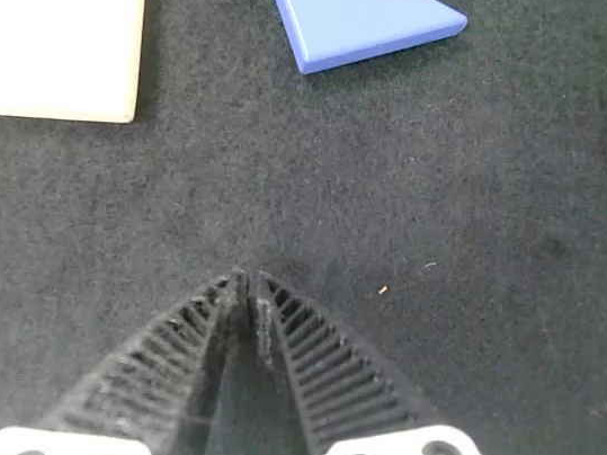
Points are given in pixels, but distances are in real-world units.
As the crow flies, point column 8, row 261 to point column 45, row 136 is 3.6 cm.
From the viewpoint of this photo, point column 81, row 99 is 14.0 cm away.
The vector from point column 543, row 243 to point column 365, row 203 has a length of 5.1 cm.
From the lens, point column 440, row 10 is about 14.2 cm away.
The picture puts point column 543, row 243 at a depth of 14.8 cm.
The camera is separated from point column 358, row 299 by 14.4 cm.
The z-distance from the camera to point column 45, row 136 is 14.2 cm.
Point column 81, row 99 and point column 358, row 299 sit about 9.5 cm from each other.
